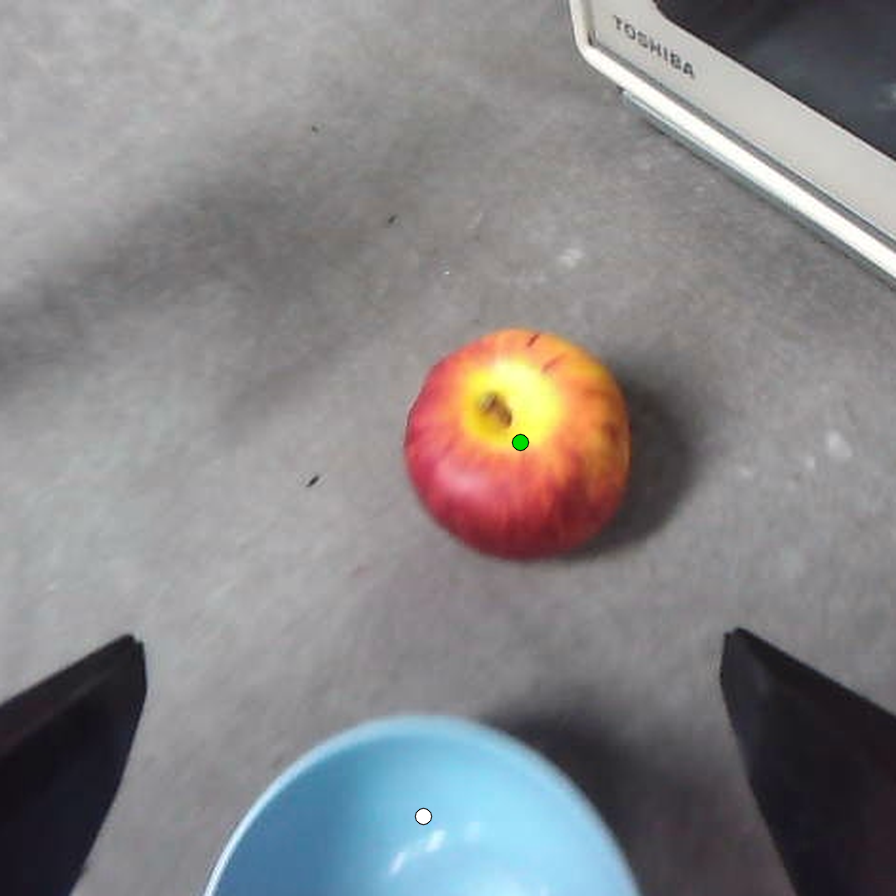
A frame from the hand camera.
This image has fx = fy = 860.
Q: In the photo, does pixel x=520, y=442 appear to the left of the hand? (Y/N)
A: N
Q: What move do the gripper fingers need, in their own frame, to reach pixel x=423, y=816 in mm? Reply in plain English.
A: I'd say 4 mm to the left, 127 mm down and 101 mm forward.
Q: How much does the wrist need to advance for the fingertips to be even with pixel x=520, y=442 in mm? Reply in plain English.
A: Pixel x=520, y=442: 135 mm.
